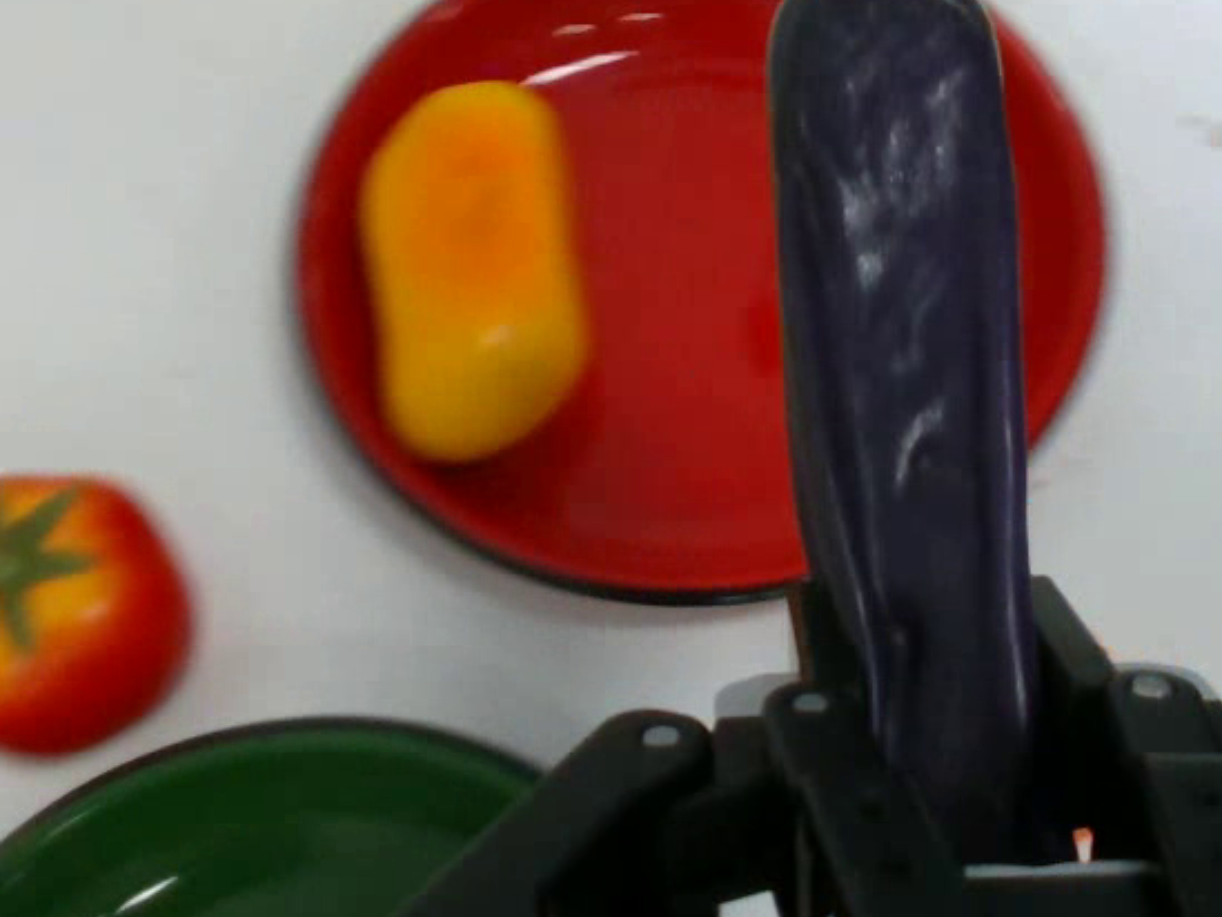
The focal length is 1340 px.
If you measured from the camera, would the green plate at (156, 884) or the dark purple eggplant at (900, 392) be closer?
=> the dark purple eggplant
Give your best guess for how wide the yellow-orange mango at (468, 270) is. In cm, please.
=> ~6.3 centimetres
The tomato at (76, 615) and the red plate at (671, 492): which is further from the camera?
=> the red plate
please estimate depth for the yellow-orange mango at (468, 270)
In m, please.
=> ~0.383 metres
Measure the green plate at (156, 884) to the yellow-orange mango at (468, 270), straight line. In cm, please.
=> ~18.3 centimetres
